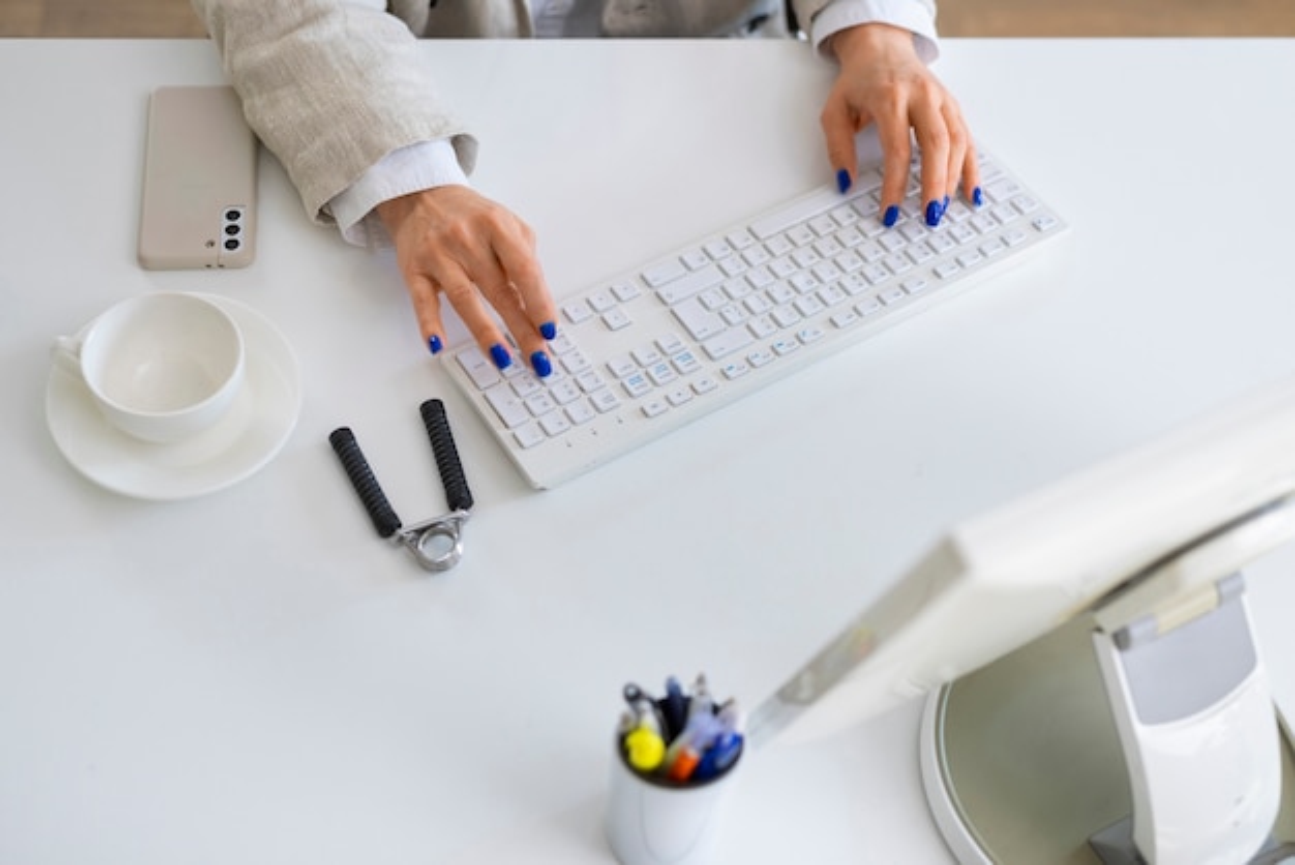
Which is larger in absolute terms, the white shirt cuff seen at 392,187 or the white computer keyboard seen at 741,315? the white computer keyboard
I'd like to know the width of the white smartphone seen at 197,181. 0.08 m
In this image, is the white saucer seen at 199,452 narrower than 0.07 m? no
What is the depth value of the white ceramic cup seen at 158,365? 1.31 m
More than 0.05 m wide: is that true of the white ceramic cup seen at 158,365? yes
